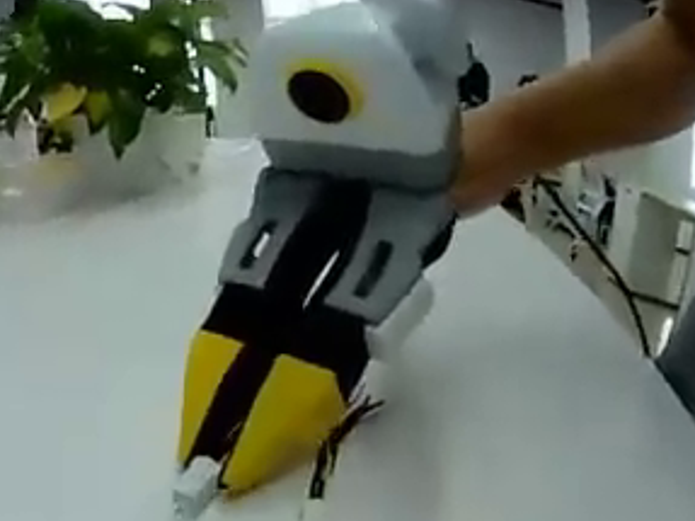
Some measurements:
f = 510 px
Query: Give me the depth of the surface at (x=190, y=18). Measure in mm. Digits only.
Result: 630
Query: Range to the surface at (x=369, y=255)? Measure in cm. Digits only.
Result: 18.7
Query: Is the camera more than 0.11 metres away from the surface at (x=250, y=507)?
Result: yep
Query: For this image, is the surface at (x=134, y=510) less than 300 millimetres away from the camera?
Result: yep
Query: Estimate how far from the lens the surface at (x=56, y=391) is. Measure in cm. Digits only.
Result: 20.0
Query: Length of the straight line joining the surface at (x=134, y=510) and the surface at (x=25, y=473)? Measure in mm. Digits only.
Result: 48
